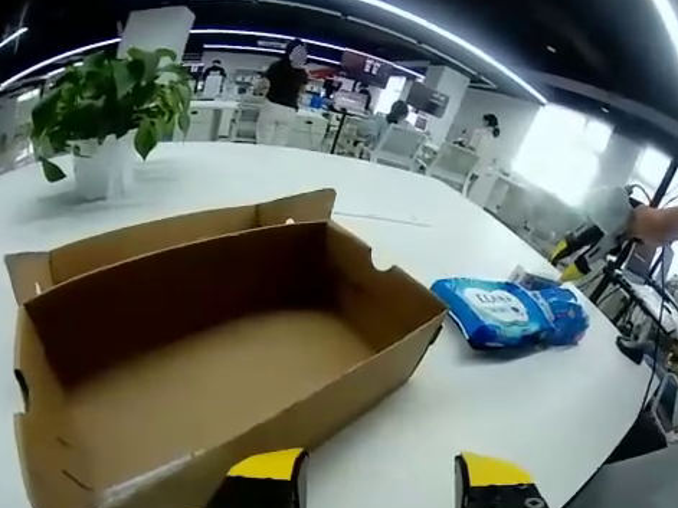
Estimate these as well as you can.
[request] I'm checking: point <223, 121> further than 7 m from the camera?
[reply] No
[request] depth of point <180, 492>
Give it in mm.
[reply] 89 mm
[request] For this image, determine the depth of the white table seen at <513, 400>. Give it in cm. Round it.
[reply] 26 cm
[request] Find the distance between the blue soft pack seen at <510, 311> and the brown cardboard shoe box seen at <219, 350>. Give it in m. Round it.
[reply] 0.35 m
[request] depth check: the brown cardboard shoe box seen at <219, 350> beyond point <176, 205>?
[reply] No
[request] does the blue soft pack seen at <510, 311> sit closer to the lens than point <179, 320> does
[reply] No
